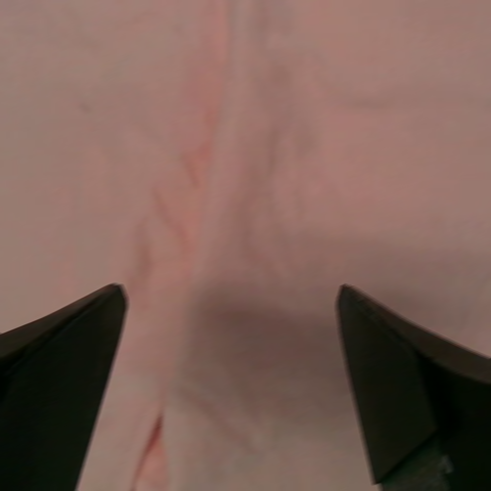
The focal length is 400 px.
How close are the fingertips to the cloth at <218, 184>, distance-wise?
108 mm
